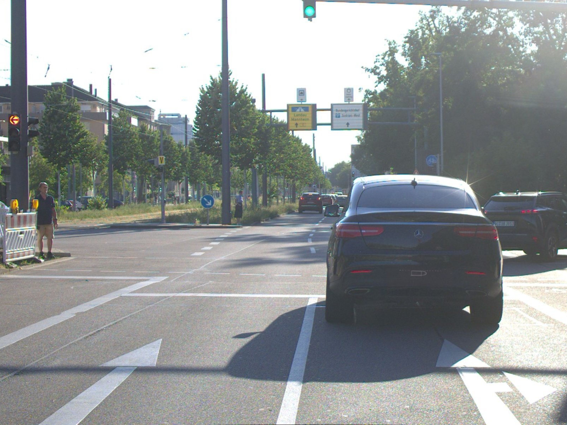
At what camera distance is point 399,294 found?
42.3ft

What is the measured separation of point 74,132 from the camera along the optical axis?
72151mm

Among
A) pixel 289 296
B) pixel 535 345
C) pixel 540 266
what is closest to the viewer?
pixel 535 345

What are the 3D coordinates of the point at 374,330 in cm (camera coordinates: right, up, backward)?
(101, -131, -1351)

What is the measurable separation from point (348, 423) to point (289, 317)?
22.3 ft

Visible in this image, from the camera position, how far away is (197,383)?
966cm

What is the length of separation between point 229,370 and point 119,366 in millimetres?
1002

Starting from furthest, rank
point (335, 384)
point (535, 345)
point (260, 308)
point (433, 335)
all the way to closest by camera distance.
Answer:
1. point (260, 308)
2. point (433, 335)
3. point (535, 345)
4. point (335, 384)

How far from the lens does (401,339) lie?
1268cm

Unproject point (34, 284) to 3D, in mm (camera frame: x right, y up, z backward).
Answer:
(-4161, -1196, -20349)

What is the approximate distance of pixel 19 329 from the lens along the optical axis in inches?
529

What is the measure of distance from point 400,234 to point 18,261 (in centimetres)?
1301

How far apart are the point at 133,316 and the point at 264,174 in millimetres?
63013

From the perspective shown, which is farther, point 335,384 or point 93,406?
point 335,384

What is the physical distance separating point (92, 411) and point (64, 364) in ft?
7.91

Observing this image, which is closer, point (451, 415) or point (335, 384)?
point (451, 415)

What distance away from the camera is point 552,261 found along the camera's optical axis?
26.6 m

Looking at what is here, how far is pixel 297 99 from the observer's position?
253 feet

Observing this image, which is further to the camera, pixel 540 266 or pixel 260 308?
pixel 540 266

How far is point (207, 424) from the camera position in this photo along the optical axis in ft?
26.6

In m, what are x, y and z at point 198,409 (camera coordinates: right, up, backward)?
(-0.60, -1.38, -8.58)

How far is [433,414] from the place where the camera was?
833 centimetres

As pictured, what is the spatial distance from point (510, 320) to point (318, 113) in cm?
6410
